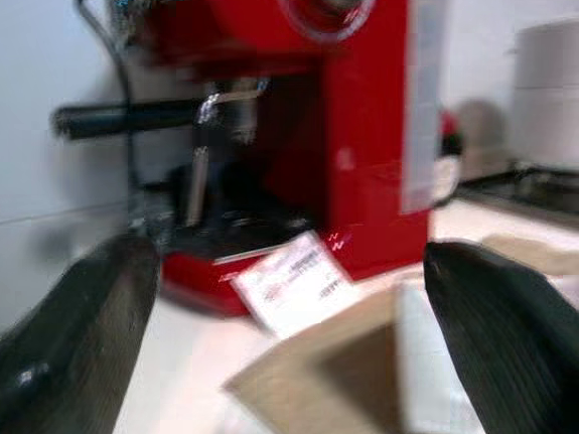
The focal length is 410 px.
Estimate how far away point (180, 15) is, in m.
0.254
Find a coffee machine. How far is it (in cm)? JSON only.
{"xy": [313, 59], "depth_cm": 28.9}
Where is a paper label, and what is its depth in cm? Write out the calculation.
Pixel: (295, 288)
Edges: (274, 253), (318, 322)
Apparent span = √((318 − 274)² + (322 − 253)²) = 82 px
Physical span ≈ 5.9 cm
Depth = focal length × physical span / apparent span = 410 × 5.9 / 82 = 29.5 cm
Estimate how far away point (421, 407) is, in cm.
17.5
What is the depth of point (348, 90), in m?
0.299
